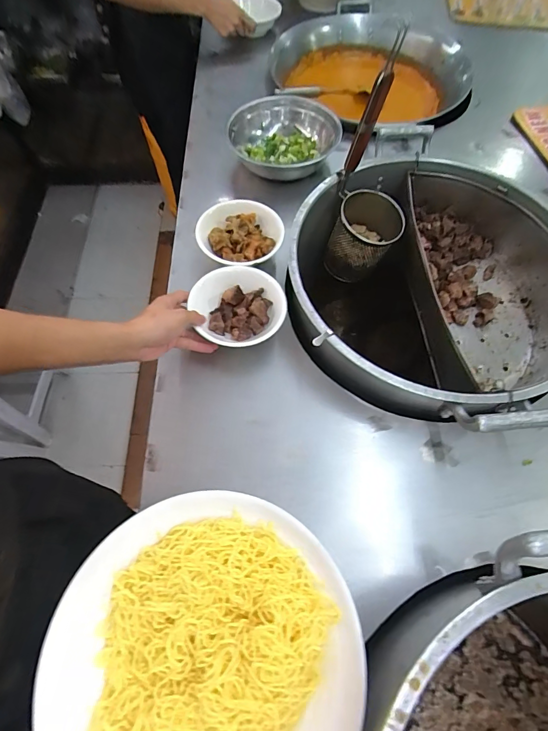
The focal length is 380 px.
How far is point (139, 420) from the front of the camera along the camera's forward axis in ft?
4.929

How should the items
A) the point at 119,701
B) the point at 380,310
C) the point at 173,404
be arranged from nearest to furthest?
1. the point at 119,701
2. the point at 173,404
3. the point at 380,310

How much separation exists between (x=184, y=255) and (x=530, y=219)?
61.8cm

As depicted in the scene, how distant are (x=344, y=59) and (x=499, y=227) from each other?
710 mm

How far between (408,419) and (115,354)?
0.397 meters

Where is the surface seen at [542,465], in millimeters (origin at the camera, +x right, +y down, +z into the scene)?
(352, 132, 500)

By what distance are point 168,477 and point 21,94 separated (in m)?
2.033

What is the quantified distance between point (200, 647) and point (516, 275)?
2.520 feet

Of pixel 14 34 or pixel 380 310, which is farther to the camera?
pixel 14 34

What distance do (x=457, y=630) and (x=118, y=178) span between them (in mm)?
2391

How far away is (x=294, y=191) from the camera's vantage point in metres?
0.749

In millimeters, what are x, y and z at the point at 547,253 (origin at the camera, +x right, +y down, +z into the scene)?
(465, -191, 648)

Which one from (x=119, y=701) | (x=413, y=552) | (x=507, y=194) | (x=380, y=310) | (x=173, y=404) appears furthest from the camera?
(x=380, y=310)

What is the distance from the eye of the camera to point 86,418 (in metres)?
1.500

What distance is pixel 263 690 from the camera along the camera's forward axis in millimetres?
342

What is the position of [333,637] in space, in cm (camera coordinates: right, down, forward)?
(5.8, 26.4, 36.8)

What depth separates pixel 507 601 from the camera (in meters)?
0.327

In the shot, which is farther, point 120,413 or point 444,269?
point 120,413

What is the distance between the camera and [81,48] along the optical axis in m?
1.758

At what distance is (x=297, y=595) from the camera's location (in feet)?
1.243

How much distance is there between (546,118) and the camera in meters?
0.820

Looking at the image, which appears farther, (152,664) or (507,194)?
(507,194)

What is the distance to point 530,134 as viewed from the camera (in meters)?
0.794
